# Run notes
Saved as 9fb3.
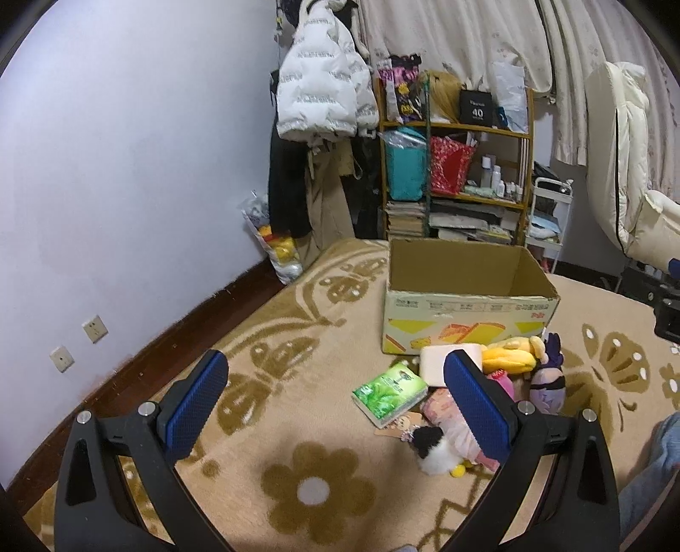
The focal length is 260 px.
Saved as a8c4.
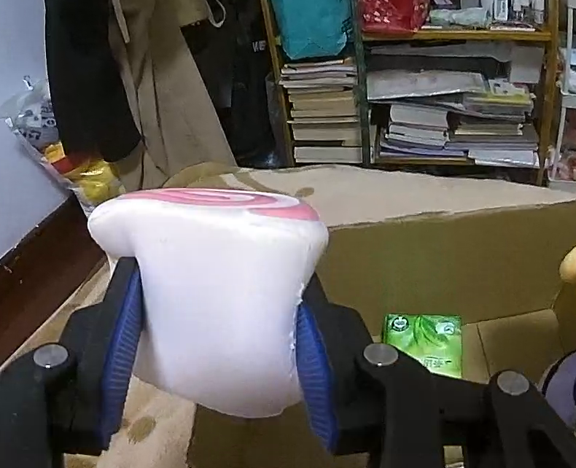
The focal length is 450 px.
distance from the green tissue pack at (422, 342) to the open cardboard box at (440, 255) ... 6cm
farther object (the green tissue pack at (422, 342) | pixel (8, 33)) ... Pixel (8, 33)
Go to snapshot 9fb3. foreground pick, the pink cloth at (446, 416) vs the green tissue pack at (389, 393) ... The pink cloth
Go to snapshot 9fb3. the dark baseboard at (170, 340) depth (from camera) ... 97cm
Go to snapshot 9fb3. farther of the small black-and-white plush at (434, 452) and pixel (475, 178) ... Pixel (475, 178)
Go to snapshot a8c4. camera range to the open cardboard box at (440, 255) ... 27cm
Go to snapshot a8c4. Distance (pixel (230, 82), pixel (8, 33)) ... 60cm
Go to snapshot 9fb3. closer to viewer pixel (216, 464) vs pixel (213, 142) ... Pixel (216, 464)
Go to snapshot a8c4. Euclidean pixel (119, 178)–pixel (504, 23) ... 101cm
